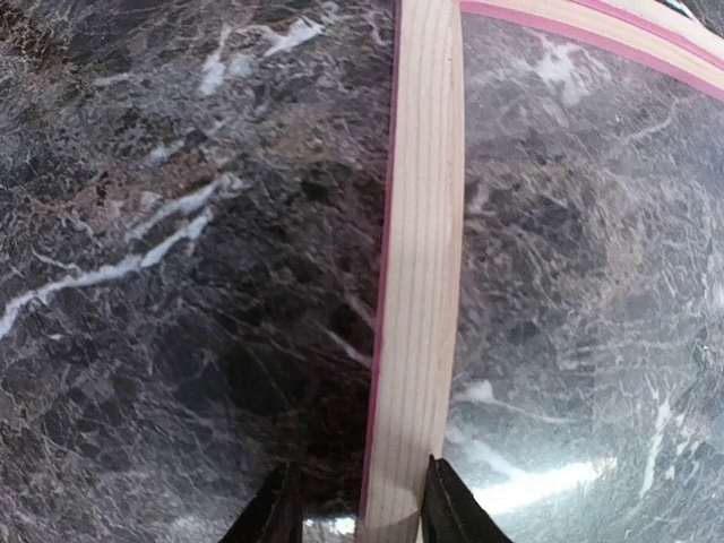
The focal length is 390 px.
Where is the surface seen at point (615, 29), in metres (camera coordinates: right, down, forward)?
(0.104, -0.096, 0.108)

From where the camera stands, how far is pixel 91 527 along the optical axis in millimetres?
102

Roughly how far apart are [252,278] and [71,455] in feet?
0.317

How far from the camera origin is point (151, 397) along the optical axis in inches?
4.10

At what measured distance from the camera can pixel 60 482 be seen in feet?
0.336

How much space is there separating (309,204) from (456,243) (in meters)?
0.042

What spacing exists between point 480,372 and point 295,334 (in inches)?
2.10

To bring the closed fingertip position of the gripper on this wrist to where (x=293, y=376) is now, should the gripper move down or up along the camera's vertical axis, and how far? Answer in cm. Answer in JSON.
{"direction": "up", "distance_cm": 2.5}

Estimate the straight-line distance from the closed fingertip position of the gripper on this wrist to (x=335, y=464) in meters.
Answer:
0.013

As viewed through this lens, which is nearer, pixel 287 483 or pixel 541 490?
pixel 287 483

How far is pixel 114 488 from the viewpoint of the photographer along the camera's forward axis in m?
0.103

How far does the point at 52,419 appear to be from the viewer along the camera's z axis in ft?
0.340

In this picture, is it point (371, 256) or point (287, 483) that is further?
point (371, 256)

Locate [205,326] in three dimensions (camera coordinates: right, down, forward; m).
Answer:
(-0.042, 0.015, 0.105)

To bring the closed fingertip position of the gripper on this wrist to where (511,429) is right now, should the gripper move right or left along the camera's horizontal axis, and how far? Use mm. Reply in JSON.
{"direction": "right", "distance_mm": 45}

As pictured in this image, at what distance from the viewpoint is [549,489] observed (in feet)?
0.337

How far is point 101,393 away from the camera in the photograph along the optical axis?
0.341ft

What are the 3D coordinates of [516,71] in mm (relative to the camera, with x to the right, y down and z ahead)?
(54, -66, 108)

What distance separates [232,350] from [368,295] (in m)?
0.041

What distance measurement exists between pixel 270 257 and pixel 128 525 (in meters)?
0.110

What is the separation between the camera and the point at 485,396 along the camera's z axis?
10.4 centimetres

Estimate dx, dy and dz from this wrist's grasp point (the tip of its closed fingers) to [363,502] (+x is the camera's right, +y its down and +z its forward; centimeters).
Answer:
(0.1, 1.1, 0.5)

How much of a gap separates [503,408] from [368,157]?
0.273ft

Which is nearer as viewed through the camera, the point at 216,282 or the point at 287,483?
the point at 287,483

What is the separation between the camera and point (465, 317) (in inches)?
4.14
